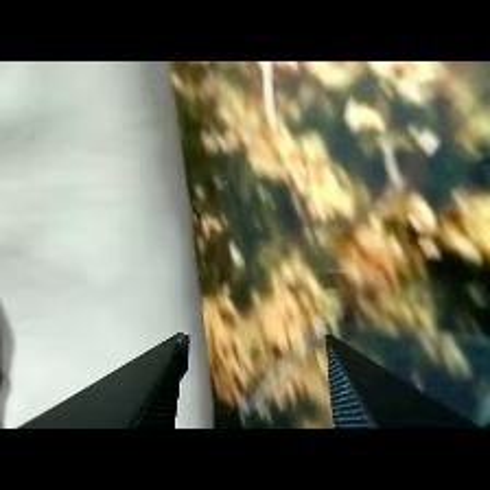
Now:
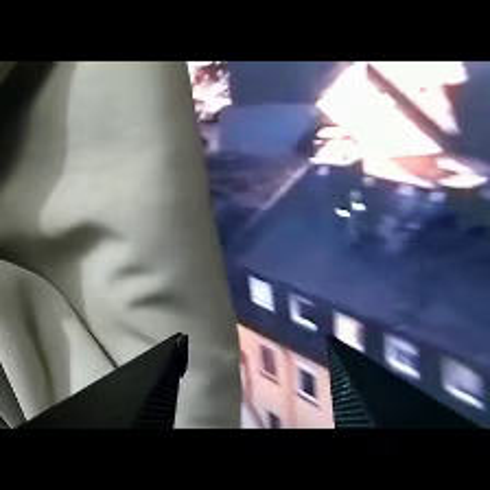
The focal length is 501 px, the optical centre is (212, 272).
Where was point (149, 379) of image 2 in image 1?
on the gripper
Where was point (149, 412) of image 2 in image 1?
on the gripper
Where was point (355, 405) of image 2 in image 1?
on the gripper
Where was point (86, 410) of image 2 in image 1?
on the gripper
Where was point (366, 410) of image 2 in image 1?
on the gripper
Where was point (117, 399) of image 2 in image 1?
on the gripper
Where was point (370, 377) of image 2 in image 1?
on the gripper
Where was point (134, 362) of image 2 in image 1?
on the gripper
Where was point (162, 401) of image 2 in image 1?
on the gripper
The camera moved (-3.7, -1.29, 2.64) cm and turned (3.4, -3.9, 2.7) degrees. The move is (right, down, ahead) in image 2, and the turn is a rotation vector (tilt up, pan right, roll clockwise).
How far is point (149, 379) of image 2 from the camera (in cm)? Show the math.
Match in image 1: it moves with the camera, so can't triangulate
Depth: about 12.8 cm
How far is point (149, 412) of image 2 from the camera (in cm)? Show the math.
Match in image 1: it moves with the camera, so can't triangulate
Depth: about 12.8 cm
